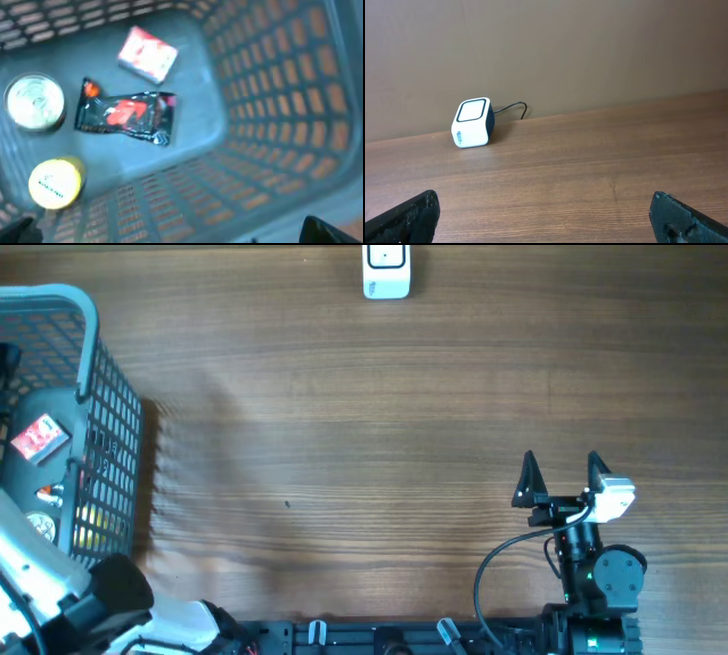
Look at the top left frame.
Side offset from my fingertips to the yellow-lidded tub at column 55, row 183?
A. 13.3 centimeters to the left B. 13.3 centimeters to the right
A

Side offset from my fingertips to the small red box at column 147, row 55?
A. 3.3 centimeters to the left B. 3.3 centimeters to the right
A

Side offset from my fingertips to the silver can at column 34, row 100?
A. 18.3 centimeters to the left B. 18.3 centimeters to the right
A

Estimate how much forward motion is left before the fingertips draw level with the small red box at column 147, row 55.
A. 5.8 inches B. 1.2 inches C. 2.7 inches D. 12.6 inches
D

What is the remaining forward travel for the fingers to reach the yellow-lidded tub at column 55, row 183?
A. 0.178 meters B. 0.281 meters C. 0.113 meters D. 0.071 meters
A

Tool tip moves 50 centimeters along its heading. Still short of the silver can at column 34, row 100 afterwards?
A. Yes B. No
B

